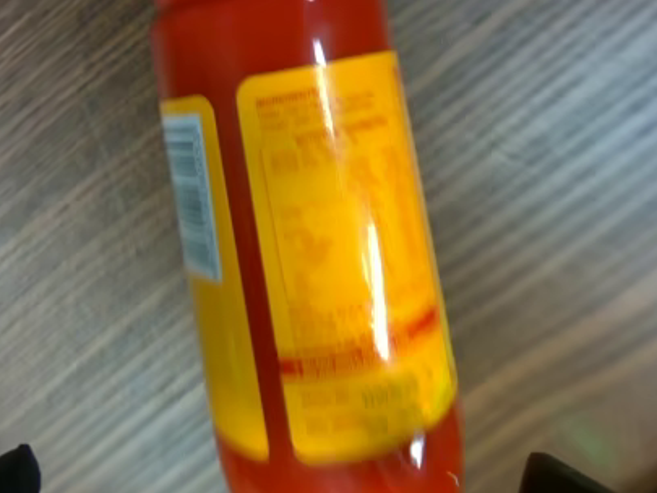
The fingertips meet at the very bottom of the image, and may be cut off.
the bottle at <296, 179> offset from the jaw tips along pointing direction - 1.3 cm
Wrist-cam up/down from the gripper's centerline toward the bottle at <296, 179> - up
the bottle at <296, 179> left/right from fingers - right 0.3 cm
